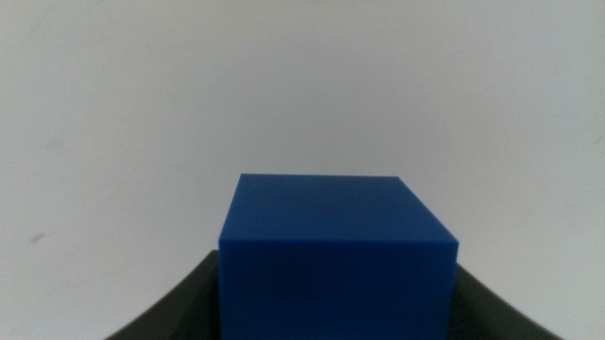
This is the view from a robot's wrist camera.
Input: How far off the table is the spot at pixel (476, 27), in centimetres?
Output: Approx. 0.0 centimetres
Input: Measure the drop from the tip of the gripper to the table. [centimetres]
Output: Approx. 15.5 centimetres
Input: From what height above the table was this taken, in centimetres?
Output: Approx. 26.7 centimetres
